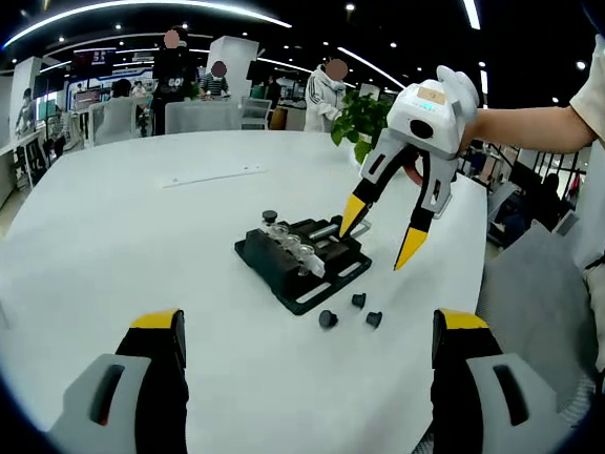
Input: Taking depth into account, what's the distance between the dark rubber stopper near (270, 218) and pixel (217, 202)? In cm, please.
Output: 18.6 centimetres
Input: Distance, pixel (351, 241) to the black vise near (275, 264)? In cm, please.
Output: 13.8 centimetres
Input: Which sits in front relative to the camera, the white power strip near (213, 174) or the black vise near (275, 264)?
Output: The black vise
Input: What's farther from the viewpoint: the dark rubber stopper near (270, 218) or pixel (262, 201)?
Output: Pixel (262, 201)
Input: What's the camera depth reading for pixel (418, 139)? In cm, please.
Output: 18.1 centimetres
